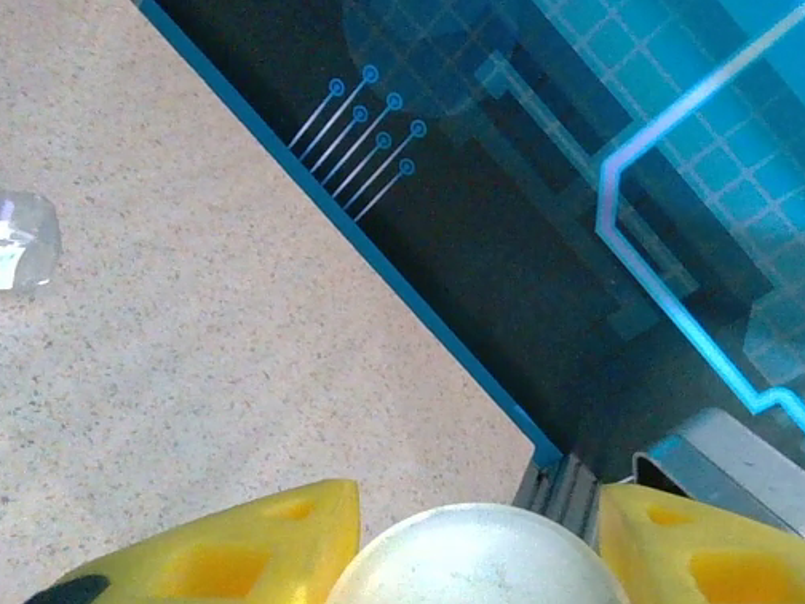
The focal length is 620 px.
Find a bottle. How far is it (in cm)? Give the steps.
Position in the image: (8, 230)
Edge pixels: (8, 192), (8, 290)
Apparent size = 290 - 192 = 98 px
True size ≈ 6.0 cm
Distance from the camera = focal length * true size / apparent size = 620 * 6.0 / 98 = 38.0 cm
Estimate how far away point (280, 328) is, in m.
0.535
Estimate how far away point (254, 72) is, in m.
0.679
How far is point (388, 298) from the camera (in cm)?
65.7
